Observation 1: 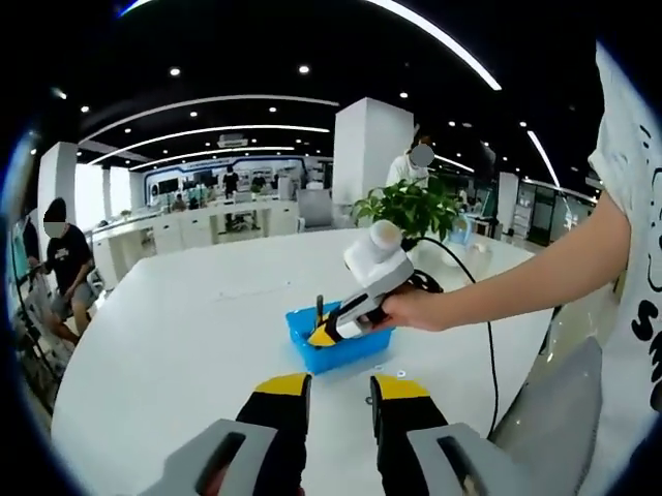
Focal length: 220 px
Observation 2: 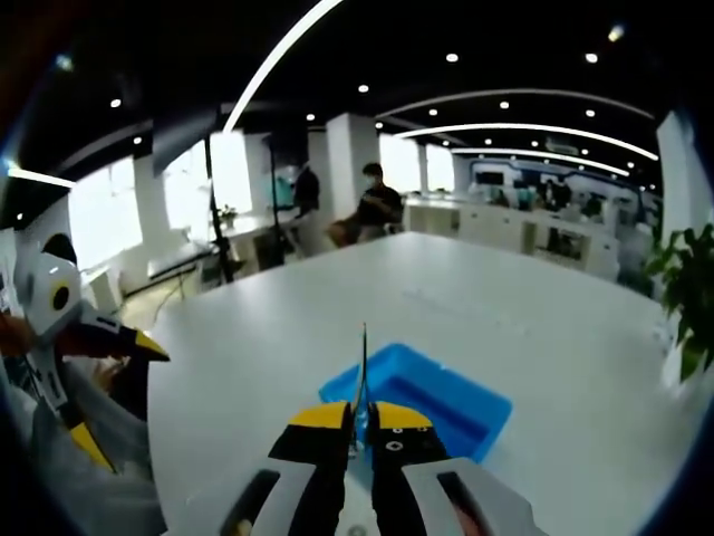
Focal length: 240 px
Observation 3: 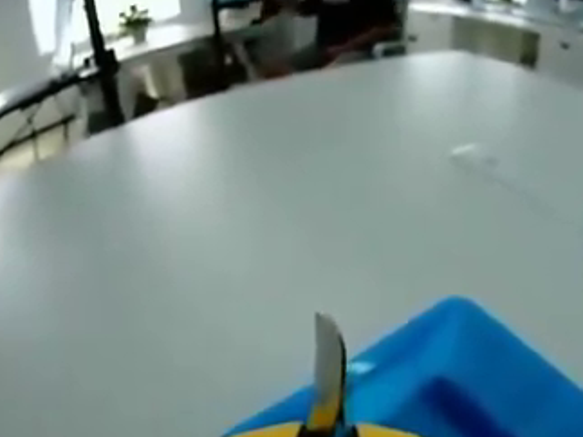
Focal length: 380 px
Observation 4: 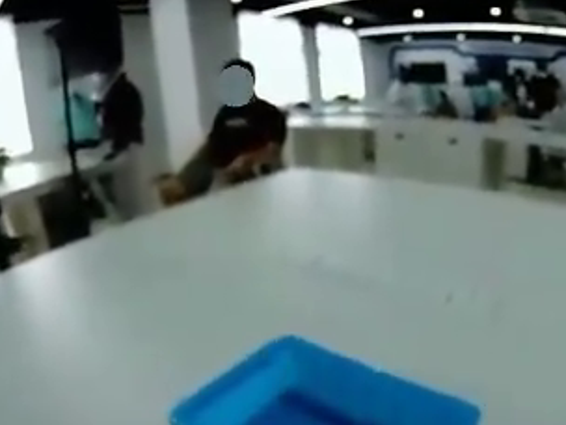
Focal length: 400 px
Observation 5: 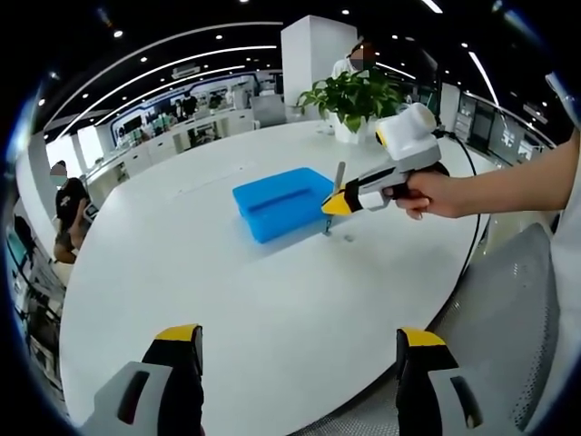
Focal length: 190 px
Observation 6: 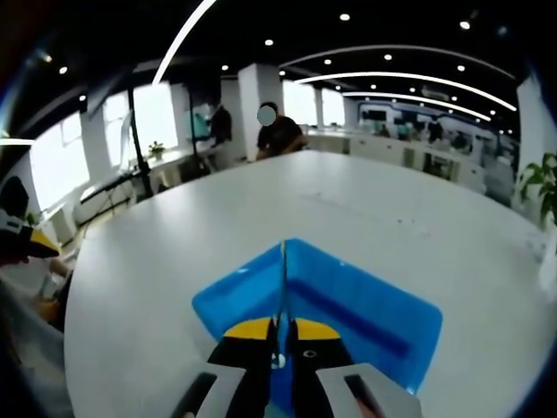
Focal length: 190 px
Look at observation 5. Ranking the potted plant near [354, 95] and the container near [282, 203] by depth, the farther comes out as the potted plant.
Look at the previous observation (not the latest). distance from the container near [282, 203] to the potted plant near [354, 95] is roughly 46 centimeters
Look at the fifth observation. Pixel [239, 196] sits 34 centimeters from the camera.
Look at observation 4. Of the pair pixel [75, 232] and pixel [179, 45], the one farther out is pixel [179, 45].
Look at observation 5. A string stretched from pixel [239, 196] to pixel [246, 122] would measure 247 centimeters.
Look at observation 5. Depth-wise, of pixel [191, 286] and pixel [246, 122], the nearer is pixel [191, 286].
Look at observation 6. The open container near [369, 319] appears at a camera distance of 14 centimeters.
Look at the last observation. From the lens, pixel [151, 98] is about 280 centimeters away.
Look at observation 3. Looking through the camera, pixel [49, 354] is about 21 centimeters away.
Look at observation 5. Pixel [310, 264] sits 27 centimeters from the camera.
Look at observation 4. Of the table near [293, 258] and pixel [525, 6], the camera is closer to the table near [293, 258].
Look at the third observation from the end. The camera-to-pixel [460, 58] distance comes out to 502 centimeters.
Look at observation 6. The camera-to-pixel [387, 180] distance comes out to 55 centimeters.
